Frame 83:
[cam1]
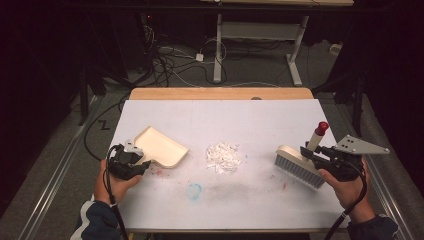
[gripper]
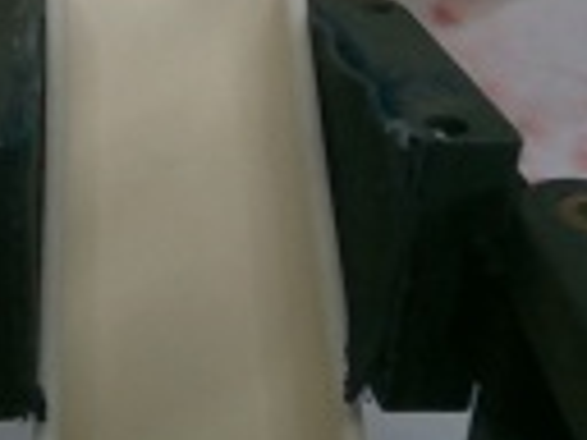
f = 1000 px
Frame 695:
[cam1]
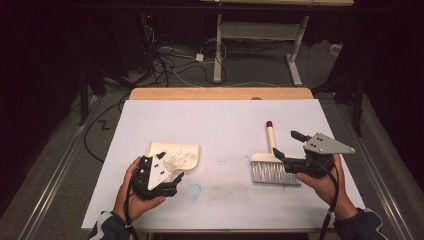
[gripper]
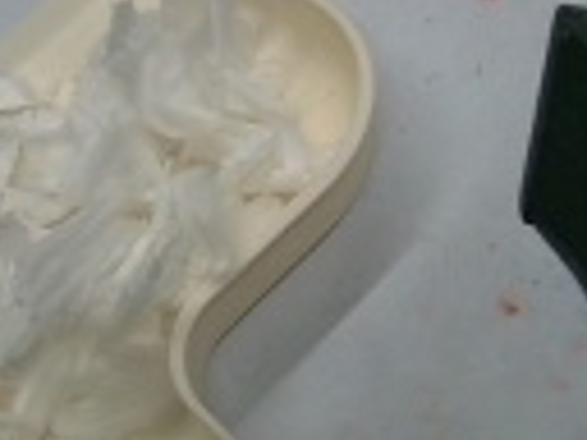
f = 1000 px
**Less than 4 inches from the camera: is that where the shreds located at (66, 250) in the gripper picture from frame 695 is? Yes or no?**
No.

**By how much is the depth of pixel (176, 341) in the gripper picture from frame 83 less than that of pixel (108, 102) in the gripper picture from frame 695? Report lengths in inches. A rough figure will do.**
4 inches.

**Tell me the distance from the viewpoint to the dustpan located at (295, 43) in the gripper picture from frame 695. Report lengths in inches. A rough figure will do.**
8 inches.

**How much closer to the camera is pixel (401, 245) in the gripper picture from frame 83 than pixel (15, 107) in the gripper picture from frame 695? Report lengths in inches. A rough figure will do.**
6 inches.

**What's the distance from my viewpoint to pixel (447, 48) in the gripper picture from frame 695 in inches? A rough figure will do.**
8 inches.

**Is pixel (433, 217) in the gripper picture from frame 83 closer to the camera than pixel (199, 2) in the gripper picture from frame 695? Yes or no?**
Yes.

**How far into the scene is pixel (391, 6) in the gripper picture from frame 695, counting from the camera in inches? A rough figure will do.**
9 inches.

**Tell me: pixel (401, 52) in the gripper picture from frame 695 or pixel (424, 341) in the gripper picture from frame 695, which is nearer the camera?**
Pixel (424, 341) in the gripper picture from frame 695.

